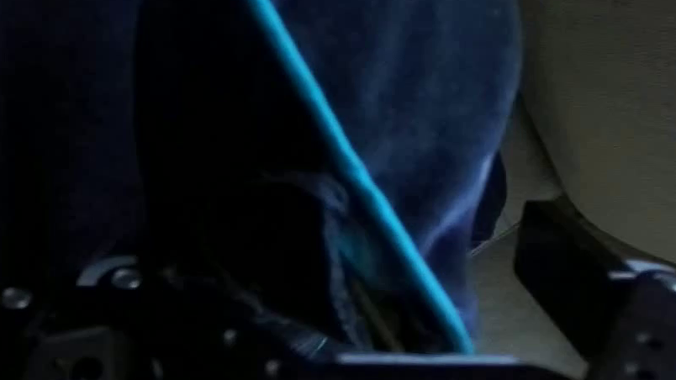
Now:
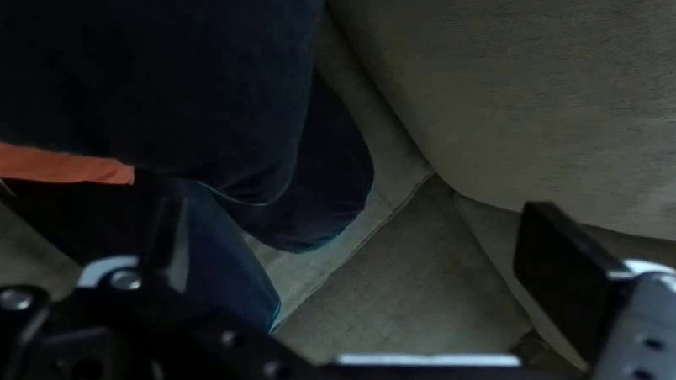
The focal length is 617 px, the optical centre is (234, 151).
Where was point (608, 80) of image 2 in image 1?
out of view
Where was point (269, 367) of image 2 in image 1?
on the gripper
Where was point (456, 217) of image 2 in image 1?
hidden
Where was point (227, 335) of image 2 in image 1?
on the gripper
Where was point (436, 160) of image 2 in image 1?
[575, 188]
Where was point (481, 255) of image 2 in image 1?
hidden
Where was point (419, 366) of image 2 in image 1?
on the gripper
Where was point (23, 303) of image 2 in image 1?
on the gripper
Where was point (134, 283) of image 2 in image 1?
on the gripper
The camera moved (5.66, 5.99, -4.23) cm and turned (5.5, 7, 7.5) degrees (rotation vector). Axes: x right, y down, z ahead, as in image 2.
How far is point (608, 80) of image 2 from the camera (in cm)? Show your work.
In image 1: out of view, so can't triangulate
Depth by eye ≈ 52.1 cm
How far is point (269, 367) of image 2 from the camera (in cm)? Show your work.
In image 1: it moves with the camera, so can't triangulate
Depth by eye ≈ 8.5 cm
